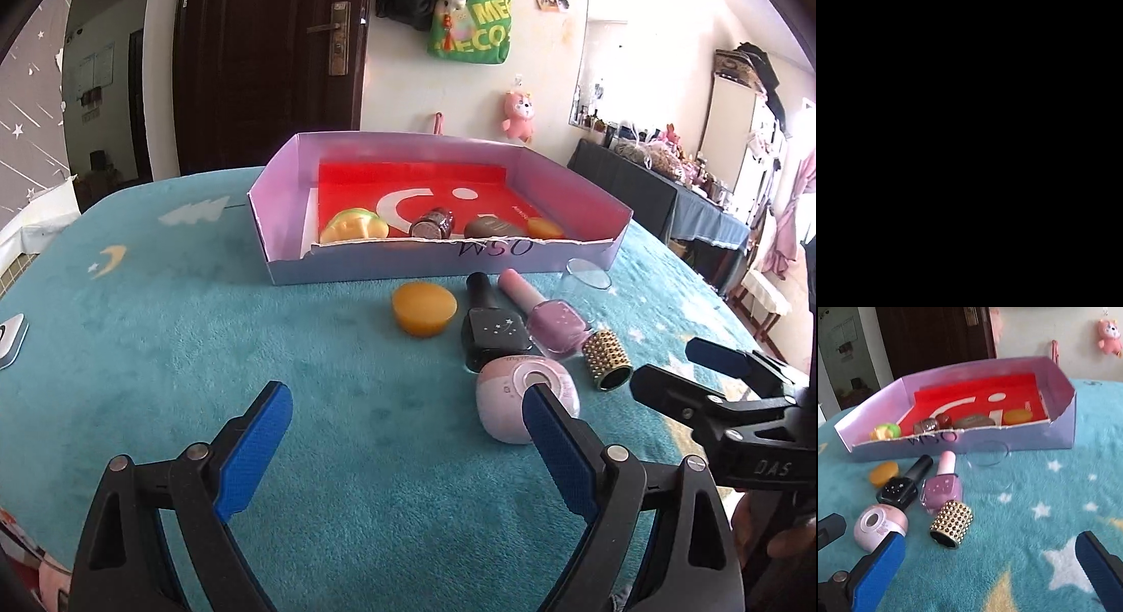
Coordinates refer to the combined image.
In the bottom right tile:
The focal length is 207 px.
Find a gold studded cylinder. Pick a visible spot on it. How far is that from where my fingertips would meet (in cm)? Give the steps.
Where the fingertips would meet: at (991, 530), depth ≈ 12.9 cm
Gold studded cylinder: at (952, 525), depth ≈ 13.7 cm
Forward = object depth - fingertip depth = 13.7 - 12.9 = 0.8 cm
Right of the fingertips ≈ -2.6 cm
Down from the fingertips ≈ -0.1 cm
Total distance = √(forward² + right² + down²) = √(0.8² + (-2.6)² + (-0.1)²) = 2.7 cm
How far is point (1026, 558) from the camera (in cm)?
13.1
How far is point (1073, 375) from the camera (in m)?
1.141
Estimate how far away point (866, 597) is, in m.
0.061
